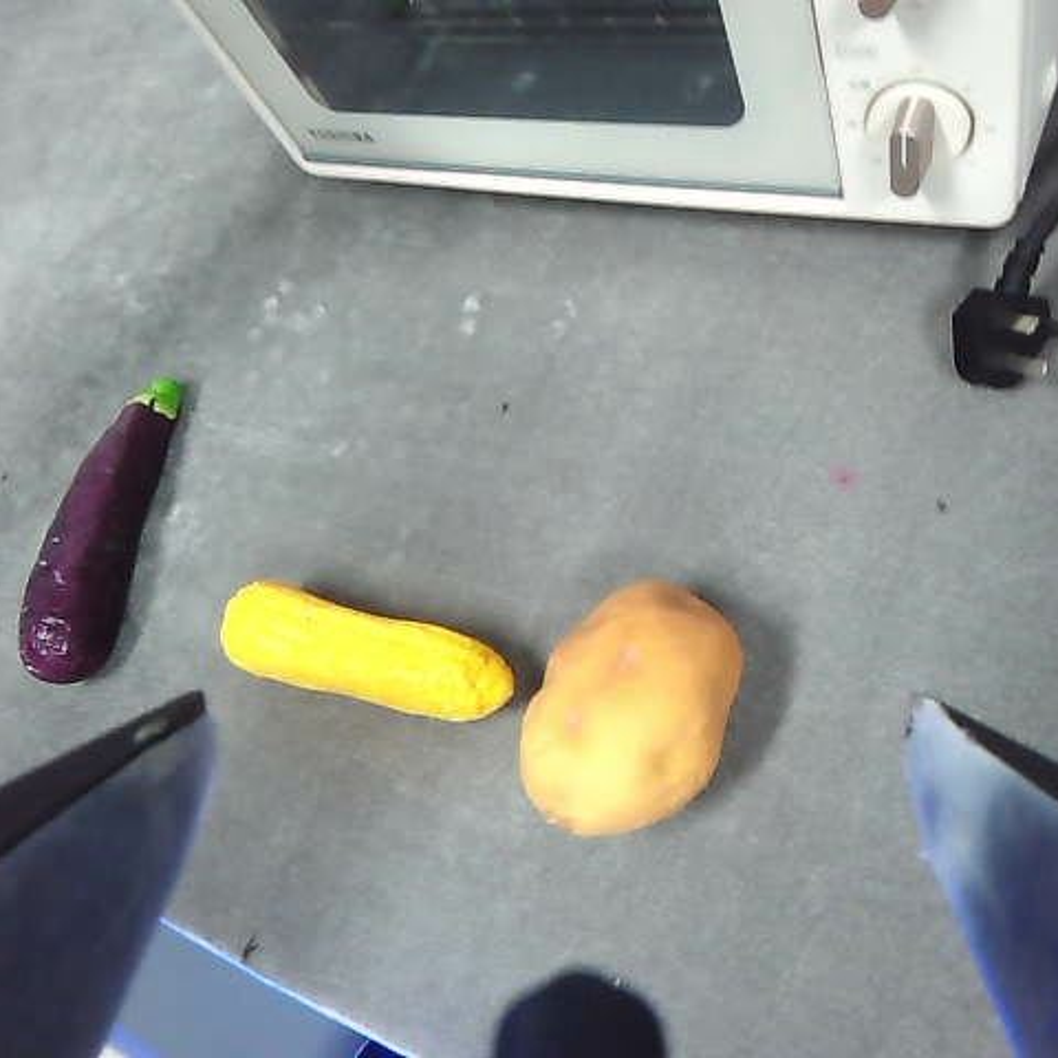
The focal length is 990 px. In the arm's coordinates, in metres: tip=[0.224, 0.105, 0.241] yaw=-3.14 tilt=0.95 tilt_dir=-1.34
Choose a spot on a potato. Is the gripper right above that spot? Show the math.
Potato: at (627, 717)
Where the gripper would land: (765, 959)
Offset right in the picture ≈ -0.030 m
Offset up in the picture ≈ 0.063 m
Picture right, in the arm's axes = (cos(yaw), sin(yaw)) = (cos(-3.14), sin(-3.14)) = (-1.000, -0.002)
Picture up, in the arm's axes = (-sin(yaw), cos(yaw)) = (0.002, -1.000)
Move = offset right × picture right + offset up × picture up = -0.030 × (-1.000, -0.002) + 0.063 × (0.002, -1.000) = (0.030, -0.063) m
Target = tip + move = (0.224, 0.105) + (0.030, -0.063) = (0.254, 0.042) m
Length of the move = √(0.030² + (-0.063)²) = 0.070 m
Lined up (within 0.02 m)? 0.070 ≥ 0.02, so no
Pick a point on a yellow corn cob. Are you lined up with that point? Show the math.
Yellow corn cob: at (305, 640)
Where the gripper would land: (765, 959)
Offset right in the picture ≈ -0.165 m
Offset up in the picture ≈ 0.115 m
Picture right, in the arm's axes = (cos(yaw), sin(yaw)) = (cos(-3.14), sin(-3.14)) = (-1.000, -0.002)
Picture up, in the arm's axes = (-sin(yaw), cos(yaw)) = (0.002, -1.000)
Move = offset right × picture right + offset up × picture up = -0.165 × (-1.000, -0.002) + 0.115 × (0.002, -1.000) = (0.165, -0.115) m
Target = tip + move = (0.224, 0.105) + (0.165, -0.115) = (0.389, -0.010) m
Length of the move = √(0.165² + (-0.115)²) = 0.201 m
Lined up (within 0.02 m)? 0.201 ≥ 0.02, so no
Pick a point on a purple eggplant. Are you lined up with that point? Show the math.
Purple eggplant: at (78, 585)
Where the gripper would land: (765, 959)
Offset right in the picture ≈ -0.291 m
Offset up in the picture ≈ 0.160 m
Picture right, in the arm's axes = (cos(yaw), sin(yaw)) = (cos(-3.14), sin(-3.14)) = (-1.000, -0.002)
Picture up, in the arm's axes = (-sin(yaw), cos(yaw)) = (0.002, -1.000)
Move = offset right × picture right + offset up × picture up = -0.291 × (-1.000, -0.002) + 0.160 × (0.002, -1.000) = (0.291, -0.159) m
Target = tip + move = (0.224, 0.105) + (0.291, -0.159) = (0.515, -0.054) m
Length of the move = √(0.291² + (-0.159)²) = 0.332 m
Lined up (within 0.02 m)? 0.332 ≥ 0.02, so no
